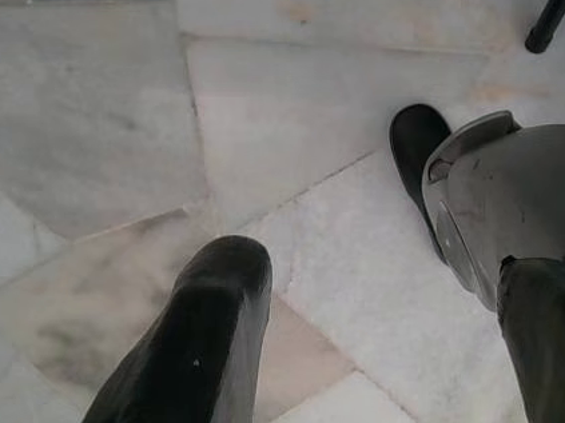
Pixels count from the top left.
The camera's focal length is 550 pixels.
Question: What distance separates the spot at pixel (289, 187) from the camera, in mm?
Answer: 650 millimeters

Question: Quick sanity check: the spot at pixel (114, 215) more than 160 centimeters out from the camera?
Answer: no

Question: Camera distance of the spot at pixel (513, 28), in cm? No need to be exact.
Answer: 57 centimeters

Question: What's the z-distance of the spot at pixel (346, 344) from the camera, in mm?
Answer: 679 millimeters

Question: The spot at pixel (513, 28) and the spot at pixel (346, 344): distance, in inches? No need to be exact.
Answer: 17 inches

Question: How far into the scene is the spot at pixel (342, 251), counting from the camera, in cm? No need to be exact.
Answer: 65 centimeters

